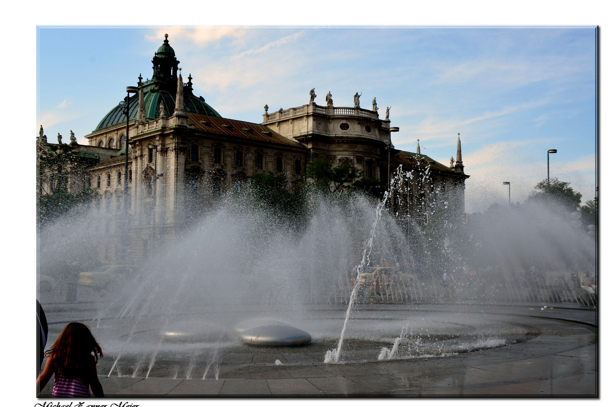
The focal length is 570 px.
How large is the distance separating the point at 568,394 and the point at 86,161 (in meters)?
65.2

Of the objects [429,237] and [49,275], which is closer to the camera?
[49,275]

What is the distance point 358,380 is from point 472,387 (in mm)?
1543

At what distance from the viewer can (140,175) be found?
60.4 m

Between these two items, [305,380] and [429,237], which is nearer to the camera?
[305,380]

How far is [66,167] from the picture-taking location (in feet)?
99.7

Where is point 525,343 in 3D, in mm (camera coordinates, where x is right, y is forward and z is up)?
(4443, 11504, -2848)

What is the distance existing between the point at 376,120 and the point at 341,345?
59.4 m

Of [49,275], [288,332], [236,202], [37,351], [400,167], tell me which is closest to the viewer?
[37,351]

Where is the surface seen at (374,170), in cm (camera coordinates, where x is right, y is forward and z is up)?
(808, 6792, 396)

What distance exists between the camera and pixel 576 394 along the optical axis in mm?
6937

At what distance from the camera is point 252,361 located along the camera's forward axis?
968 cm

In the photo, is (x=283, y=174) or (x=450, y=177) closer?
(x=283, y=174)

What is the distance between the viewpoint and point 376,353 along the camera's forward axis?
34.3ft

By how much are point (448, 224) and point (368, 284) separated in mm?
9505

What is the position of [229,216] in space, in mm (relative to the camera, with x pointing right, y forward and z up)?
(-6371, 47214, -1109)

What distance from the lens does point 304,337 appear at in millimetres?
11412

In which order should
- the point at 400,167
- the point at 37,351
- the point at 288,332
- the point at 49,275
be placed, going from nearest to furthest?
the point at 37,351 < the point at 288,332 < the point at 49,275 < the point at 400,167

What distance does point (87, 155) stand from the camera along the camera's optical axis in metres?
72.7

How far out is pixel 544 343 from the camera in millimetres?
11442

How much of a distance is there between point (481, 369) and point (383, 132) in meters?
63.7

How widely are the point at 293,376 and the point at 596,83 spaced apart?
225 inches

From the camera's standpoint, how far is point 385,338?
12562mm
